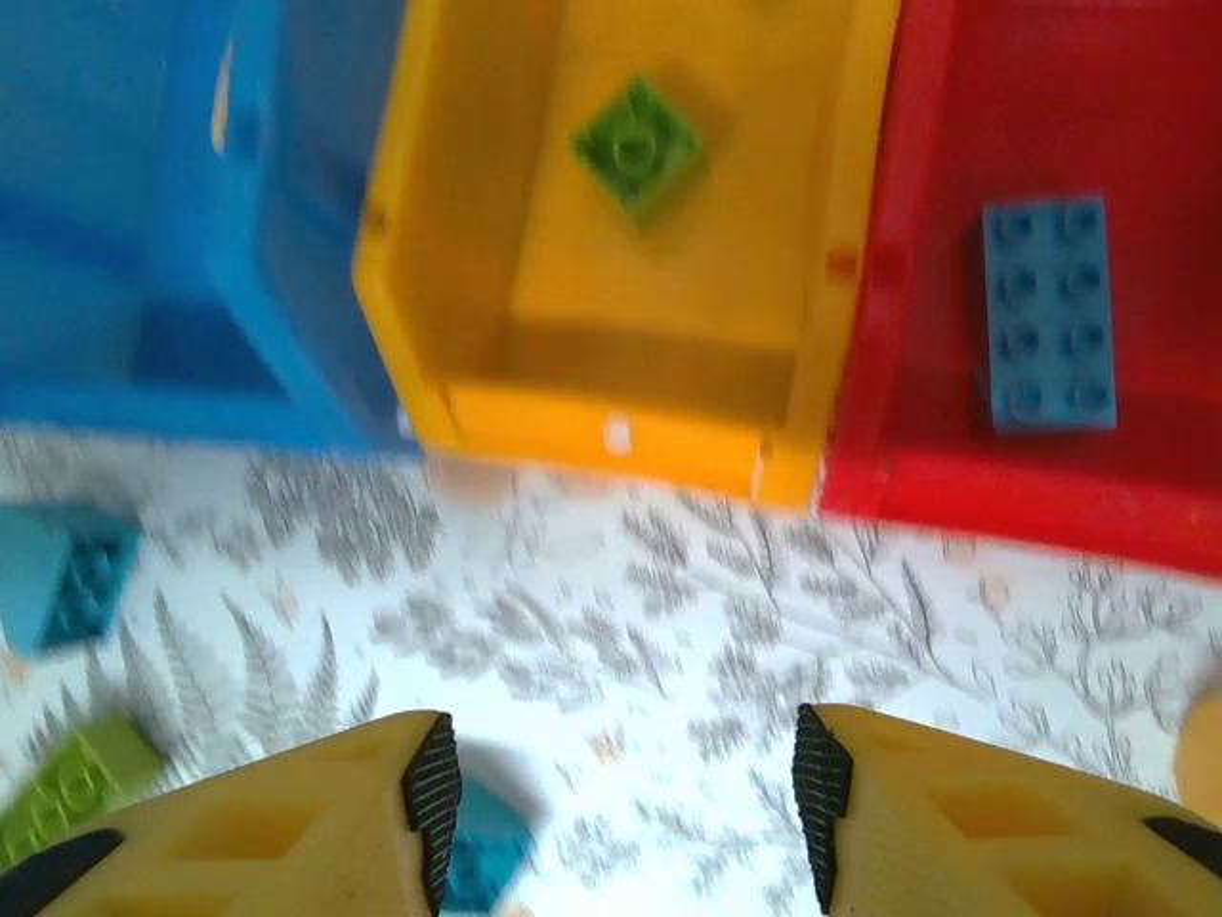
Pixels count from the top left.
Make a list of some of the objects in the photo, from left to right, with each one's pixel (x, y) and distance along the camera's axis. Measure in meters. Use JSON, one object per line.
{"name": "blue toy brick", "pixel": [63, 570], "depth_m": 0.257}
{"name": "green toy brick", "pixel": [102, 767], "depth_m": 0.259}
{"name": "blue plastic bin", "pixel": [182, 180], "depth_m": 0.287}
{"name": "blue toy brick", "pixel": [491, 843], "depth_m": 0.233}
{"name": "yellow plastic bin", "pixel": [508, 302], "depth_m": 0.255}
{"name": "green toy brick", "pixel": [638, 148], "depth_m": 0.229}
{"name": "red plastic bin", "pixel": [988, 100], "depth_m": 0.226}
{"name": "blue toy brick", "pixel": [1047, 262], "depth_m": 0.202}

